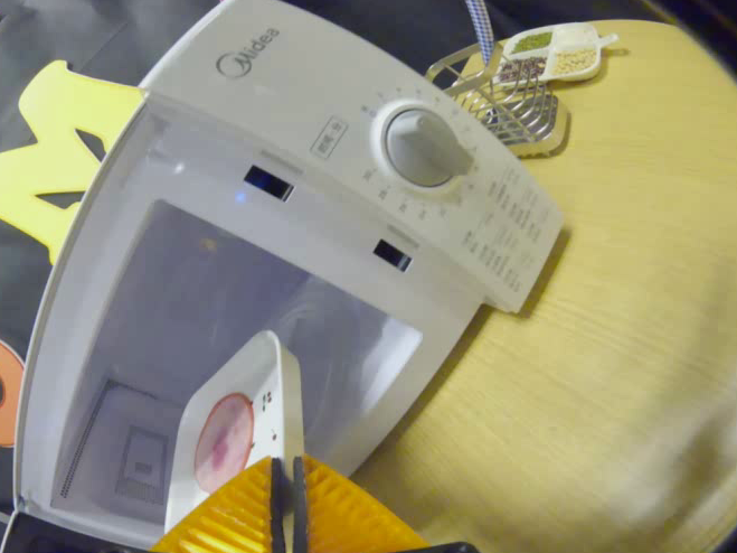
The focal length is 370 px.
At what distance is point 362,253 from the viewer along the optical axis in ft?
0.667

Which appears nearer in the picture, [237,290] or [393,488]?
[393,488]

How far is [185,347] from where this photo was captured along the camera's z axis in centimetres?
45.9

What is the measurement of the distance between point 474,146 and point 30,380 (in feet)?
0.902

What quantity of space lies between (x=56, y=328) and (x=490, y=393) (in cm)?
24.8

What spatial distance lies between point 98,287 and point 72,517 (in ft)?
0.695

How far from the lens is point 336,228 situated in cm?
19.3

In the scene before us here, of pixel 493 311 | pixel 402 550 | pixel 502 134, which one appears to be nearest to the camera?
pixel 402 550

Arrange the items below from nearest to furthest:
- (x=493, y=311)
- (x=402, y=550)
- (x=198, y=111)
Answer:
(x=402, y=550) < (x=198, y=111) < (x=493, y=311)

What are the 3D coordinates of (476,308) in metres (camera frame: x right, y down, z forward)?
(0.079, 0.023, 0.249)

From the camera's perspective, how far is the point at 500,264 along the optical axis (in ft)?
0.656

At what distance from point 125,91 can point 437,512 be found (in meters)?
0.697

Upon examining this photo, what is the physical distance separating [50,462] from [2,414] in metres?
0.571

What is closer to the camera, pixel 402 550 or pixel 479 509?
pixel 402 550

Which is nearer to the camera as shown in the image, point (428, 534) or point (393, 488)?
point (428, 534)

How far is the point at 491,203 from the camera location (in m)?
0.185

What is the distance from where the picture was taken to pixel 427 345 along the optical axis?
23.8 cm

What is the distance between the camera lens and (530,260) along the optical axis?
0.209m

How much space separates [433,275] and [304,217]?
0.301ft

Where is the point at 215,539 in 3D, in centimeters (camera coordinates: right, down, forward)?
(-3.7, 8.2, 6.7)

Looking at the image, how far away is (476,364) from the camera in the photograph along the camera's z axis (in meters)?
0.226

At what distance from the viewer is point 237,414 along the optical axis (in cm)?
19.1

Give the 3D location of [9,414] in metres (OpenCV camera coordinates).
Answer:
(-0.670, 0.287, 0.374)
